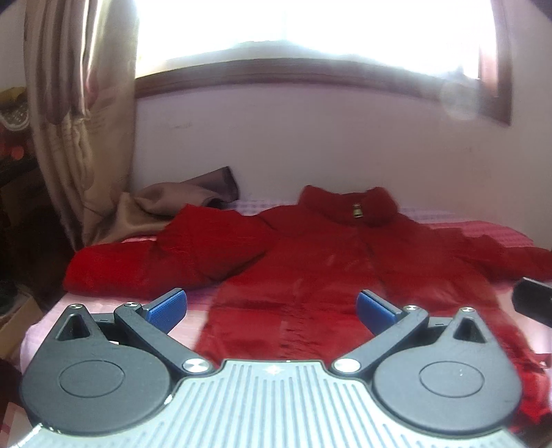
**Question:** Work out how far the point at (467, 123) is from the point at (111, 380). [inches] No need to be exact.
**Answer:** It's about 32in.

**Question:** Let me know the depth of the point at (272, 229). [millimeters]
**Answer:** I'd say 486mm.

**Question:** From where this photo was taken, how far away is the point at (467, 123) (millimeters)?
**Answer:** Approximately 506mm.

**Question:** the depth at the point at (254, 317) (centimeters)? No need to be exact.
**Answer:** About 31cm.

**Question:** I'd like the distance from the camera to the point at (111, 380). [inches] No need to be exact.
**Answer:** I'd say 2in.

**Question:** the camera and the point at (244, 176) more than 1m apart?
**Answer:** No

